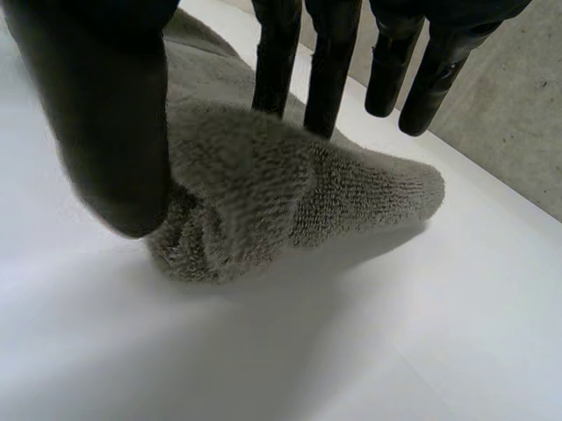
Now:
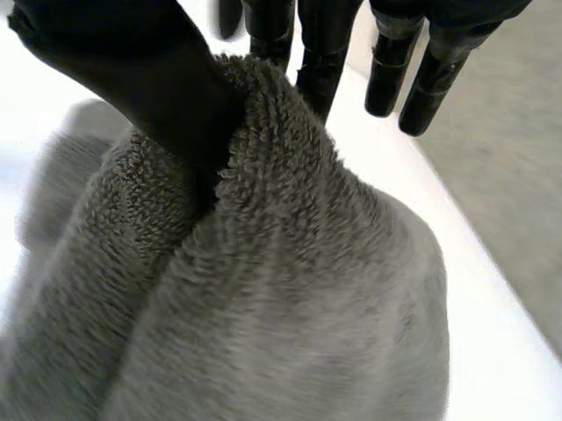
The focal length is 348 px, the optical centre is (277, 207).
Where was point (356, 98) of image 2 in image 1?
[248, 25]
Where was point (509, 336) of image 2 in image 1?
[456, 170]
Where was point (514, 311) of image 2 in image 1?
[454, 156]
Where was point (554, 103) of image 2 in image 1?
out of view
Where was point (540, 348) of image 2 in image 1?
[484, 176]
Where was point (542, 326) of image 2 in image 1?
[480, 161]
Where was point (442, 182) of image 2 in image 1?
[355, 80]
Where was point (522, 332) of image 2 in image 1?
[466, 168]
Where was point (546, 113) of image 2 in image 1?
out of view
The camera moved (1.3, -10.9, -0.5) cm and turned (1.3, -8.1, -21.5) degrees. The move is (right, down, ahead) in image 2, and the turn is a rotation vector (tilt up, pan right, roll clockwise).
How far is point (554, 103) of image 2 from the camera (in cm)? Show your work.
Same point in image 1: out of view, so can't triangulate
Estimated depth: about 59.7 cm
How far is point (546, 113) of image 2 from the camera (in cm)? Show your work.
Same point in image 1: out of view, so can't triangulate
Estimated depth: about 60.3 cm
